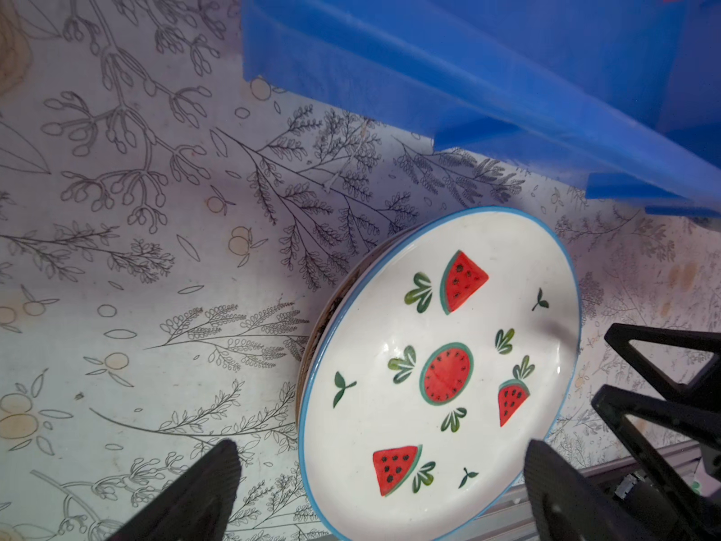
**Would a gripper starting at the left edge of the image have more or less risk of hitting the blue plastic bin at (671, 100) than one at the right edge? Format: JSON**
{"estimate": "less"}

**Turning the image 90 degrees clockwise, in which half would the blue plastic bin at (671, 100) land, bottom or top? Format: JSON**
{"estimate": "bottom"}

